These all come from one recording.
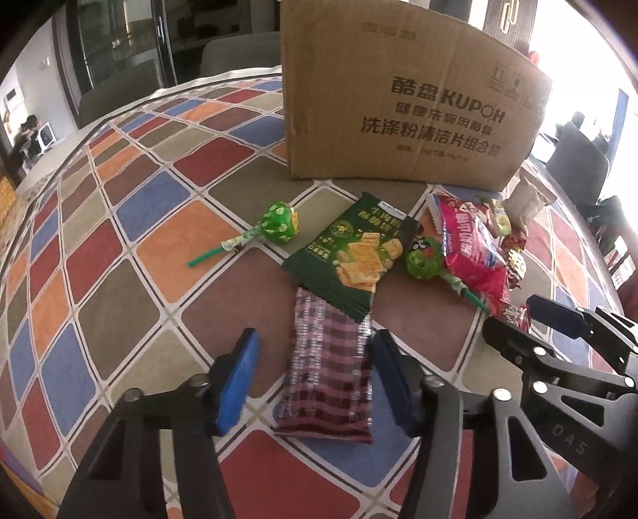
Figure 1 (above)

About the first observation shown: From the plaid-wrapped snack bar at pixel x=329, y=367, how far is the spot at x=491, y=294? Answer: 0.114 m
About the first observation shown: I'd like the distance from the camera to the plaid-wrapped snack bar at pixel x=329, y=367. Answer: 0.110 m
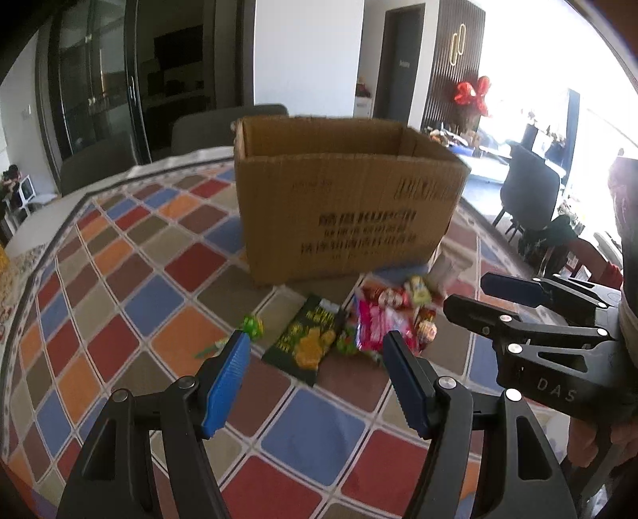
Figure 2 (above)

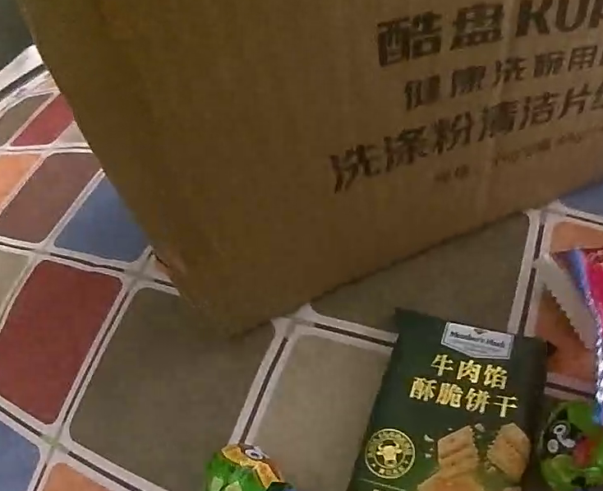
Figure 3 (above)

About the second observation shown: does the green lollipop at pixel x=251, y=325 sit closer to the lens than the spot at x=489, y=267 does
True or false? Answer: true
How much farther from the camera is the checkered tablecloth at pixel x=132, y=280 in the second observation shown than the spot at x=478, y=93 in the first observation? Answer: 0.153 m
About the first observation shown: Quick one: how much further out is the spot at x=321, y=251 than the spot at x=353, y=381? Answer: 0.029 m
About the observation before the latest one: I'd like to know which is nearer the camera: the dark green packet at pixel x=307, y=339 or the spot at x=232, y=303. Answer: the dark green packet at pixel x=307, y=339
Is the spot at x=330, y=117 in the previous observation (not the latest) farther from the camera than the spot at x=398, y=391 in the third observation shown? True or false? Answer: true
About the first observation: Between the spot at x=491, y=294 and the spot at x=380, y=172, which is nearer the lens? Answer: the spot at x=491, y=294
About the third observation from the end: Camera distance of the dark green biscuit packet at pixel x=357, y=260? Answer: 0.131 m
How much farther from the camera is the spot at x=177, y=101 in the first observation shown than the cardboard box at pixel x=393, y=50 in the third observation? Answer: 0.231 m
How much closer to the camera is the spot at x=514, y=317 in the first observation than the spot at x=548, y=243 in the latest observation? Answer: 0.052 m
